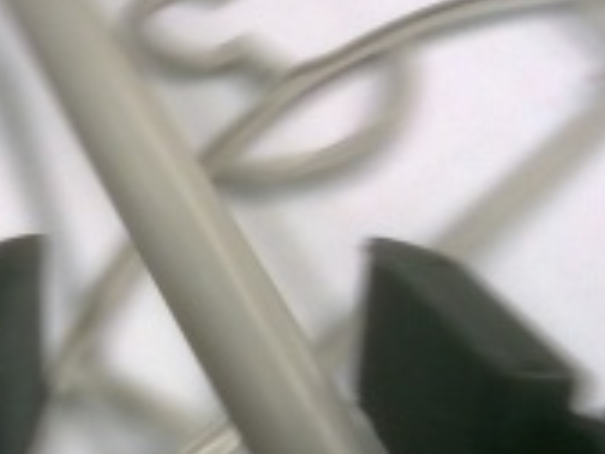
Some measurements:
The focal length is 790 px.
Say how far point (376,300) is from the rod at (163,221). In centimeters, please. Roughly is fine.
about 4 centimeters

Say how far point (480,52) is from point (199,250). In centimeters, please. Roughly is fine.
about 29 centimeters

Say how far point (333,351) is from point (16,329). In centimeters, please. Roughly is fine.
about 20 centimeters

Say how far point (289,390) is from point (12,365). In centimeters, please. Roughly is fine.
about 4 centimeters

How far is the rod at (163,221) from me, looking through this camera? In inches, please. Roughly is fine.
about 5 inches

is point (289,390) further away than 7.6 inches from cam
no

